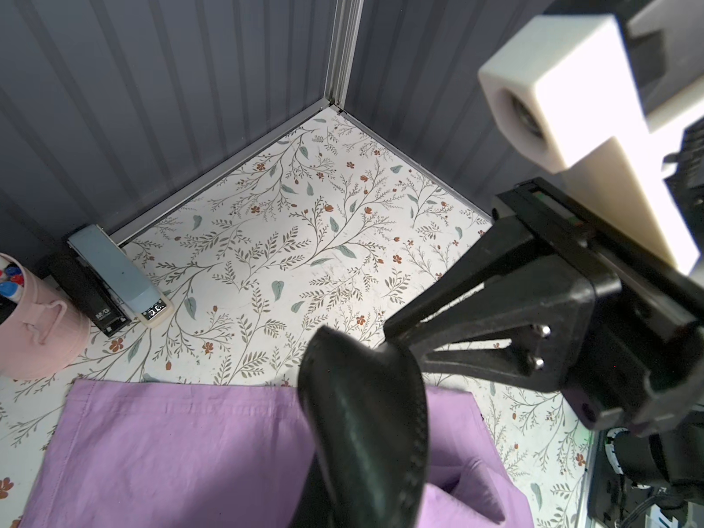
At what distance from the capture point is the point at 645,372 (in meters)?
0.101

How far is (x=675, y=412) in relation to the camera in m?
0.108

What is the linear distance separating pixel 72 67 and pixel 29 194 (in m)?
0.142

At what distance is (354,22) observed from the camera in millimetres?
589

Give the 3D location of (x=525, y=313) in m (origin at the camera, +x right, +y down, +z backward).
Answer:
(0.065, 0.017, -0.112)

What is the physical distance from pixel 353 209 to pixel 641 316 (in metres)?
0.473

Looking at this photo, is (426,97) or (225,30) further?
(426,97)

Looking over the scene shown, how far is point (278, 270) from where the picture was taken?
46.1 cm

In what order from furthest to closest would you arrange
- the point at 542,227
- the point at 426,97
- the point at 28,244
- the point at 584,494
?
the point at 426,97, the point at 584,494, the point at 28,244, the point at 542,227

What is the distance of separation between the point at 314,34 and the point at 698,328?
0.662 meters

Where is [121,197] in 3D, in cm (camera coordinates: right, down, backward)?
(-33.4, -9.0, -42.6)

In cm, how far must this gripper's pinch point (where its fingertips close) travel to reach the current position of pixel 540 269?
9.0

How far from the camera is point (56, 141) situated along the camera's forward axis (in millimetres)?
325

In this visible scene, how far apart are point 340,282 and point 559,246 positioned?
1.222 feet

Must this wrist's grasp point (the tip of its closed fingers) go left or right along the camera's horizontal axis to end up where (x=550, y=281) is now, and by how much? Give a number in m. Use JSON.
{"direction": "right", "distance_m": 0.074}

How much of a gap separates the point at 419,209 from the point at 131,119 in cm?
47.2

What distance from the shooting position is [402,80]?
615 millimetres

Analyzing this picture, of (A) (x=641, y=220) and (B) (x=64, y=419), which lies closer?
(A) (x=641, y=220)

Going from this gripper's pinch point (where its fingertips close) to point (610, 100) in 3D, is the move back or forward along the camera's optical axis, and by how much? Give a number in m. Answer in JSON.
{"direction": "back", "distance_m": 0.023}

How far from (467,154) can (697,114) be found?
0.603m

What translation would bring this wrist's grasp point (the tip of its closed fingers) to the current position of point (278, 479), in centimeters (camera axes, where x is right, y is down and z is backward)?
(-8.3, 17.9, -24.1)

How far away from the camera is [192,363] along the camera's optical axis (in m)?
0.376

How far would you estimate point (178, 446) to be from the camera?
333 mm

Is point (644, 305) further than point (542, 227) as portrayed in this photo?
No

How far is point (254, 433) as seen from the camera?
353 mm

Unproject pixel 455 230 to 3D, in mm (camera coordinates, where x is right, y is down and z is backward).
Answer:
(202, -62, -581)

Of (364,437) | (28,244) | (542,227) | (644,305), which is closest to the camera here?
(364,437)
